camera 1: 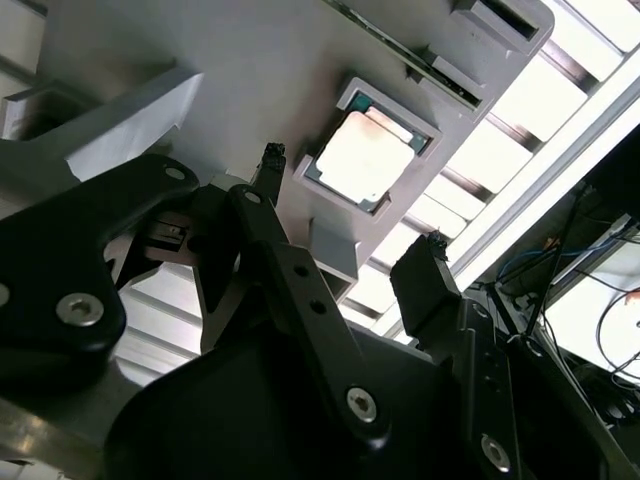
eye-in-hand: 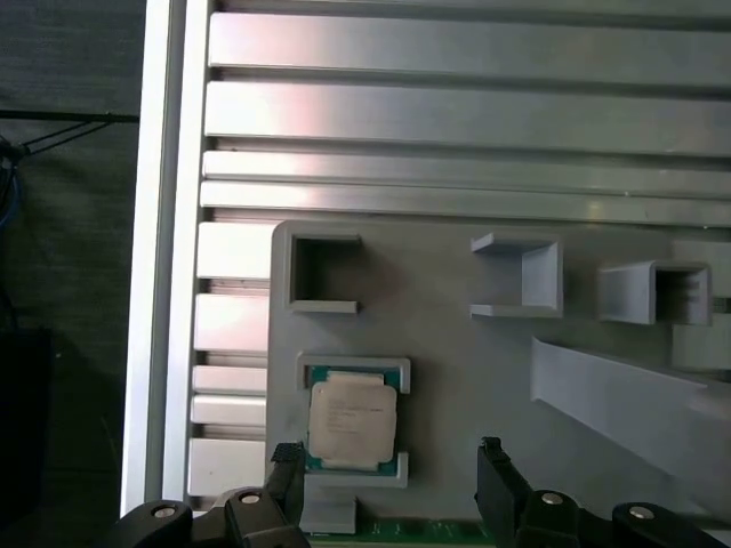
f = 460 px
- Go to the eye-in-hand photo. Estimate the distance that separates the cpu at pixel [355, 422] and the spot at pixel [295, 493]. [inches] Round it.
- Between the cpu at pixel [355, 422] and the spot at pixel [295, 493], the distance is 4 inches.
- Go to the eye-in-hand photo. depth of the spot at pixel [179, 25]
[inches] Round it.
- The camera is separated from the spot at pixel [179, 25] by 10 inches.
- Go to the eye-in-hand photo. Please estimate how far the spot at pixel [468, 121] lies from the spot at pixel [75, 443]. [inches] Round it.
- distance from the spot at pixel [468, 121] to the spot at pixel [75, 443] is roughly 49 inches
